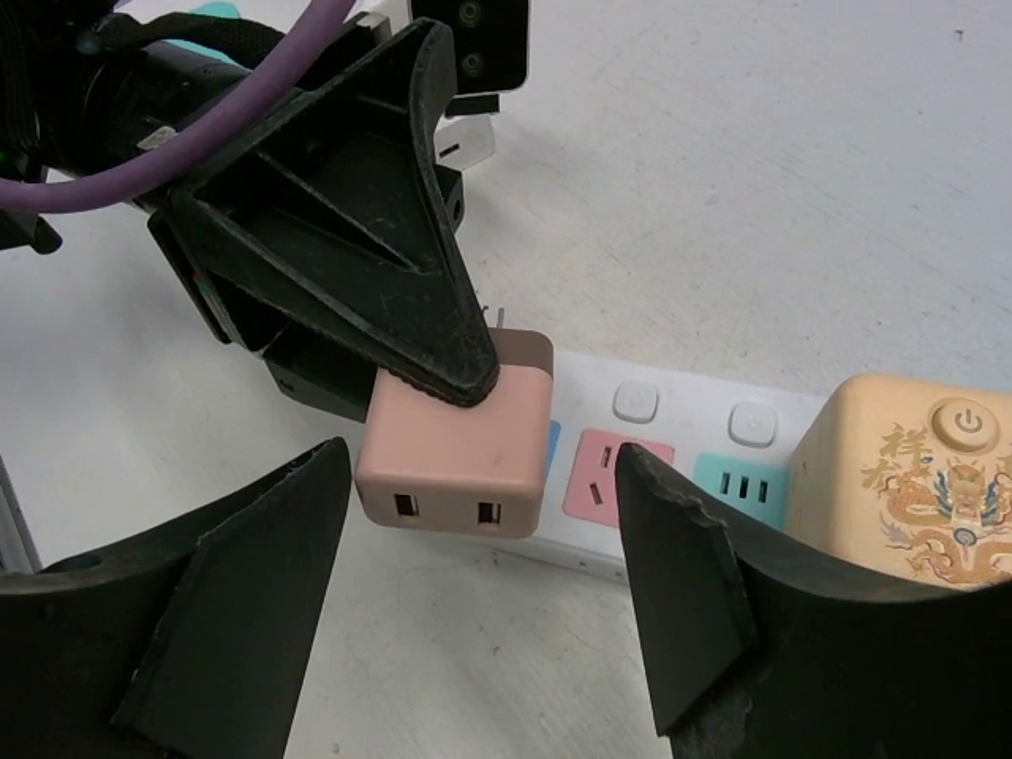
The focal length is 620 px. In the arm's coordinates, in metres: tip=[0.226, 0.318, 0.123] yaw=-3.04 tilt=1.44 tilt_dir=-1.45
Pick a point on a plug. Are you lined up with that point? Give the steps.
Plug: pixel (440, 467)
Going straight down, the gripper lands at: (480, 457)
Error right in the picture ≈ -0.005 m
Error up in the picture ≈ -0.010 m
Picture right, in the arm's axes = (cos(yaw), sin(yaw)) = (cos(-3.04), sin(-3.04)) = (-0.995, -0.101)
Picture up, in the arm's axes = (-sin(yaw), cos(yaw)) = (0.101, -0.995)
Move = error right · picture right + error up · picture up = -0.005 · (-0.995, -0.101) + (-0.010) · (0.101, -0.995) = (0.004, 0.010) m
Goal = tip + move = (0.226, 0.318) + (0.004, 0.010) = (0.230, 0.328) m
Distance to move = √(0.004² + 0.010²) = 0.011 m
Lined up (within 0.02 m)? 0.011 < 0.02, so yes
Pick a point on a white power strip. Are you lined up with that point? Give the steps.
White power strip: pixel (683, 410)
Going straight down, the gripper lands at: (480, 457)
Error right in the picture ≈ 0.060 m
Error up in the picture ≈ 0.049 m
Picture right, in the arm's axes = (cos(yaw), sin(yaw)) = (cos(-3.04), sin(-3.04)) = (-0.995, -0.101)
Picture up, in the arm's axes = (-sin(yaw), cos(yaw)) = (0.101, -0.995)
Move = error right · picture right + error up · picture up = 0.060 · (-0.995, -0.101) + 0.049 · (0.101, -0.995) = (-0.055, -0.055) m
Goal = tip + move = (0.226, 0.318) + (-0.055, -0.055) = (0.171, 0.263) m
Distance to move = √((-0.055)² + (-0.055)²) = 0.078 m
Lined up (within 0.02 m)? 0.078 ≥ 0.02, so no
